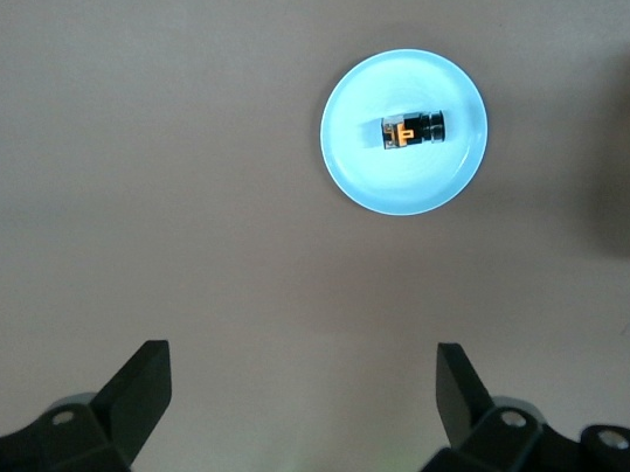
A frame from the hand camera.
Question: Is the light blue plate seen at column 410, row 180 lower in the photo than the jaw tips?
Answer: No.

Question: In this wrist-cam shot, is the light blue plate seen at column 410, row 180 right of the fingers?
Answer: Yes.

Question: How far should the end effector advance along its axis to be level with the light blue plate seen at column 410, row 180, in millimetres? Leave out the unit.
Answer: 374

